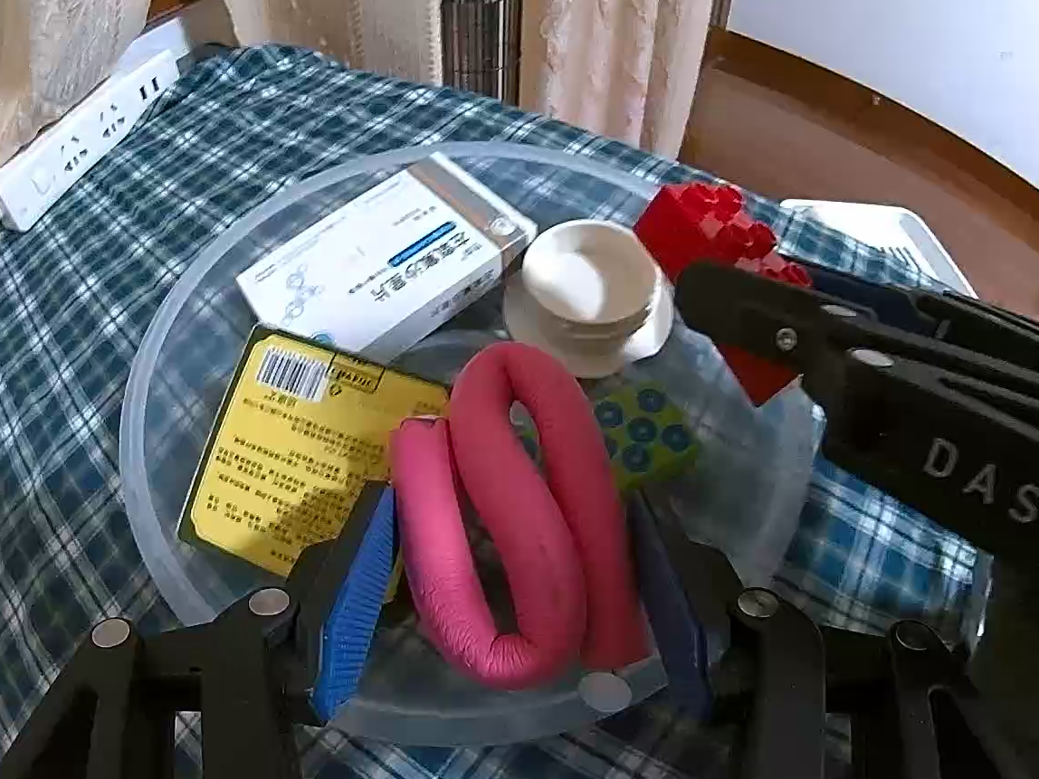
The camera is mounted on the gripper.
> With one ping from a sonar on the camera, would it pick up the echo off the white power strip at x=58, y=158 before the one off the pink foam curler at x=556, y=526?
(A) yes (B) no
(B) no
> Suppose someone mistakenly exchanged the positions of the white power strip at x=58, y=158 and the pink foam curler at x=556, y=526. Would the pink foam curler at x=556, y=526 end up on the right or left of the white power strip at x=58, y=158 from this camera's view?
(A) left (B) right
(A) left
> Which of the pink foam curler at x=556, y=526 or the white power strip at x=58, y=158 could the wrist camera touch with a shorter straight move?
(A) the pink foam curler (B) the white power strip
(A) the pink foam curler
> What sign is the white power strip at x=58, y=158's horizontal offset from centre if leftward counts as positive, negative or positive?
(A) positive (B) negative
(A) positive
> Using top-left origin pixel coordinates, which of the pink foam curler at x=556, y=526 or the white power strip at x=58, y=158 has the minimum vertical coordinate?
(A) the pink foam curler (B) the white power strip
(B) the white power strip
